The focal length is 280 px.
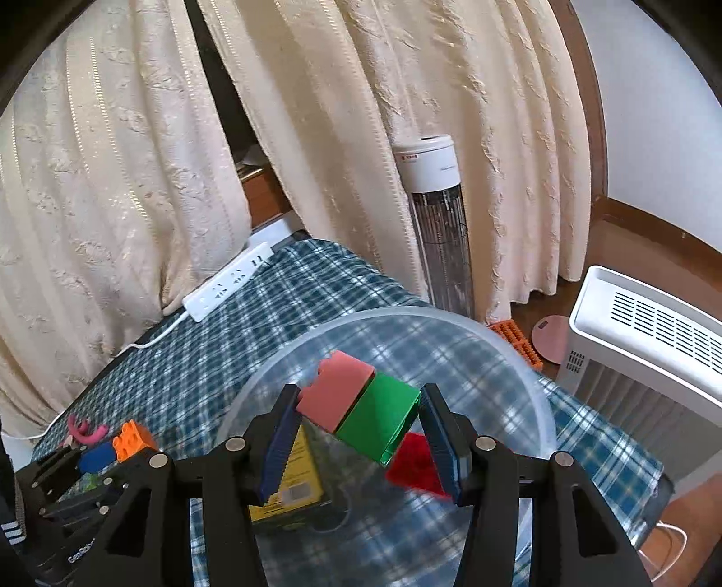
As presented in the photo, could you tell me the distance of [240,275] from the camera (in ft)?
1.472

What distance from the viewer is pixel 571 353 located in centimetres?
34.5

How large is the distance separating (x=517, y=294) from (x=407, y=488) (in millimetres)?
1114

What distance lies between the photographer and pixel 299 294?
0.362 m

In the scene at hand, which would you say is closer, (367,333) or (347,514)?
(347,514)

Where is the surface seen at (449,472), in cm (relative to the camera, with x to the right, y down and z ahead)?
(2.6, 4.6, 7.1)

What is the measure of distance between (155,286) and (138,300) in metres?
0.043

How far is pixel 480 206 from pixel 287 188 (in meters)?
0.516

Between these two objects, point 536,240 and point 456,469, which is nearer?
point 456,469

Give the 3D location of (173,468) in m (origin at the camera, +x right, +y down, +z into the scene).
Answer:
(-0.058, 0.046, 0.060)

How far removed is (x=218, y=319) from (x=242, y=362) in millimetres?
149

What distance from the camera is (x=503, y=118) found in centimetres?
56.3

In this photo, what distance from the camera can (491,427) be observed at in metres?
0.158

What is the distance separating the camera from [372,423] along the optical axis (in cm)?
9.8

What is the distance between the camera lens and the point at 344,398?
4.08 inches

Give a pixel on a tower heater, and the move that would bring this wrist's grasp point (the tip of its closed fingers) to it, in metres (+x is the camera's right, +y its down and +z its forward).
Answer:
(440, 225), offset (0.160, -0.228, 0.414)

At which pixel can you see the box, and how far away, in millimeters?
[300,478], 137 millimeters

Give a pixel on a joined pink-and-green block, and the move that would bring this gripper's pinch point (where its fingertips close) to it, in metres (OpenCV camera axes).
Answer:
[361, 406], offset (-0.002, -0.003, -0.027)

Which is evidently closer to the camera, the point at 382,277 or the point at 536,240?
the point at 382,277

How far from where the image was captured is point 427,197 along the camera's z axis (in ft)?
1.604

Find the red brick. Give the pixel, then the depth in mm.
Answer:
[417,465], 137 mm

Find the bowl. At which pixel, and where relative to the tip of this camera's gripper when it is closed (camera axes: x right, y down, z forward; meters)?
[537,384], offset (0.101, 0.002, 0.007)
